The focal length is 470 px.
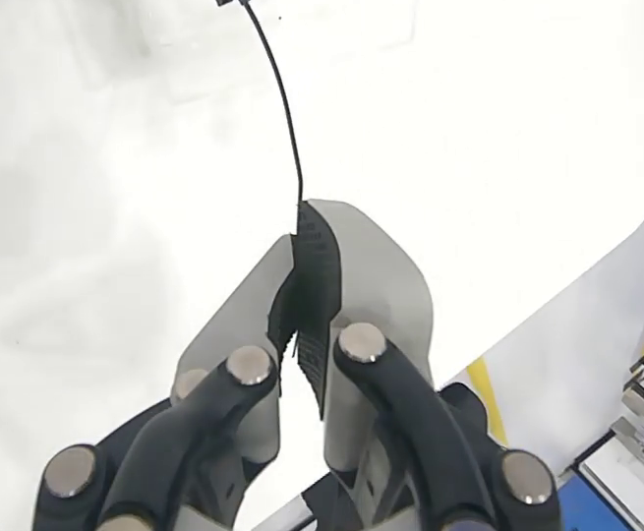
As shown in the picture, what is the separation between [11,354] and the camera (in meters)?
0.221

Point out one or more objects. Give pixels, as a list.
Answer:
- thin black plastic zip tie (280,83)

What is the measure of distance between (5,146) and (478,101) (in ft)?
0.767

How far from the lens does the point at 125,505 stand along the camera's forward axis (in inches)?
2.53

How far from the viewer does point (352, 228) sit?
0.104 meters

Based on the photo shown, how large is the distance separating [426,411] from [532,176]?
1.031 ft

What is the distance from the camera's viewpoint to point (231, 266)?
25.4 cm

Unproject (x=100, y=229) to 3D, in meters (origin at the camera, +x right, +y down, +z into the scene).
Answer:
(-0.095, -0.013, 0.202)

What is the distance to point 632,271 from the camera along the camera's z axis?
2.632m

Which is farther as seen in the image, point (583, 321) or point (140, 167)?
point (583, 321)

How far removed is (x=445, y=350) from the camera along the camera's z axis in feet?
1.512

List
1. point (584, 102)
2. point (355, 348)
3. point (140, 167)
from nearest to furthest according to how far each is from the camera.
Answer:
point (355, 348), point (140, 167), point (584, 102)

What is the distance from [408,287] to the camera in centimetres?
9.5

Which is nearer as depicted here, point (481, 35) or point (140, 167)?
point (140, 167)

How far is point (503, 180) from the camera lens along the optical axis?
1.074 ft

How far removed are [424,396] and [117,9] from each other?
0.507 feet

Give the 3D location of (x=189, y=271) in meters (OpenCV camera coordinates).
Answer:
(-0.068, 0.006, 0.242)

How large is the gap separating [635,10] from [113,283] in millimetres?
349
